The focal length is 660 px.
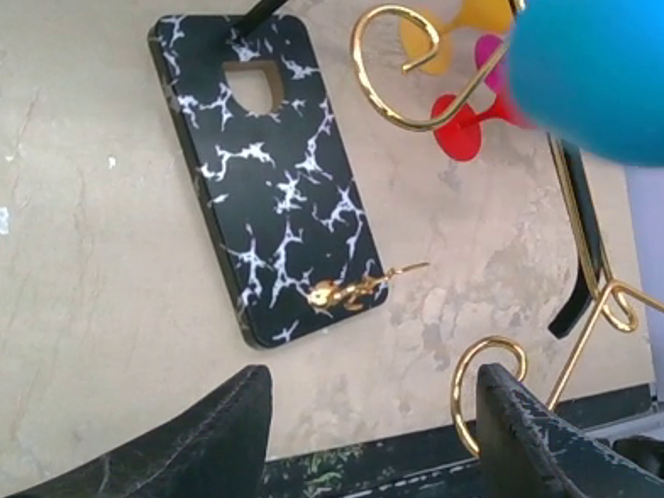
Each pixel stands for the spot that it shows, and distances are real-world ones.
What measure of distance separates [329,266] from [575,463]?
47.0cm

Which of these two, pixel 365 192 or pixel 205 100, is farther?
pixel 365 192

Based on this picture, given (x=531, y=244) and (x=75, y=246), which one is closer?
(x=75, y=246)

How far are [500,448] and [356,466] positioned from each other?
0.479 metres

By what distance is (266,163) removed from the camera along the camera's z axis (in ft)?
1.763

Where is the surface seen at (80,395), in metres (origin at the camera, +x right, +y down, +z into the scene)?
(-0.163, 0.096, 0.447)

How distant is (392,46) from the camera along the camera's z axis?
0.670m

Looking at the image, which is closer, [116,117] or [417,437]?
[116,117]

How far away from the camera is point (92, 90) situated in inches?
19.29

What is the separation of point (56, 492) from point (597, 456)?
7.0cm

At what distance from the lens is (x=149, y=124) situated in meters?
0.509

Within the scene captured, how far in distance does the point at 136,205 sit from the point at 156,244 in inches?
1.22

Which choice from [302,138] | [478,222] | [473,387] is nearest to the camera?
[302,138]

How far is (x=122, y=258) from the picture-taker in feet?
1.573

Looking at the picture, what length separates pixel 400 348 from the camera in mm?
606

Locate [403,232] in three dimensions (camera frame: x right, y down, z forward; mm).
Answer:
(70, -15, 633)

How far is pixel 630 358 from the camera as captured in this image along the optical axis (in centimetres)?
82.1

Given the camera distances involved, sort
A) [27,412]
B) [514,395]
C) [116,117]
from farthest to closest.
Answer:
[116,117]
[27,412]
[514,395]

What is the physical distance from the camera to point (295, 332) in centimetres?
52.5

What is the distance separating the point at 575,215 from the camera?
33.5 cm

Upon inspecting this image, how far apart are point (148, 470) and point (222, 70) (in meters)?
0.479

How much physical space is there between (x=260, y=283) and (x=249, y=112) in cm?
13.8

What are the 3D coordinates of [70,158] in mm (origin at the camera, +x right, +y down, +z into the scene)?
(-177, -61, 472)
